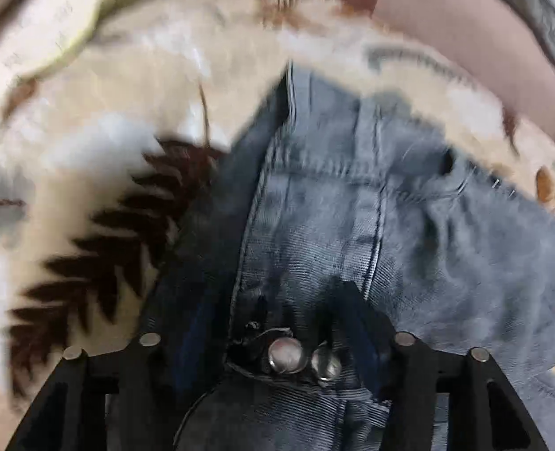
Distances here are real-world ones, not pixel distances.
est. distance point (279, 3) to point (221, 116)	20 centimetres
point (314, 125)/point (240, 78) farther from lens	Point (240, 78)
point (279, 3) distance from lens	24 centimetres
